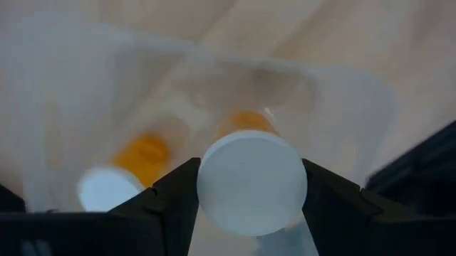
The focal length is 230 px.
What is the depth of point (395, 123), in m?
0.212
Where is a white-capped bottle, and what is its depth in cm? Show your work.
Location: (251, 180)
Edge pixels: (199, 173), (306, 173)
Span in the image = 306 - 199 = 107 px
Actual span ≈ 4.1 cm
Distance = focal length × actual span / span in the image = 230 × 4.1 / 107 = 8.8 cm
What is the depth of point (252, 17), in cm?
18.1
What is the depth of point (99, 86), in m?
0.202
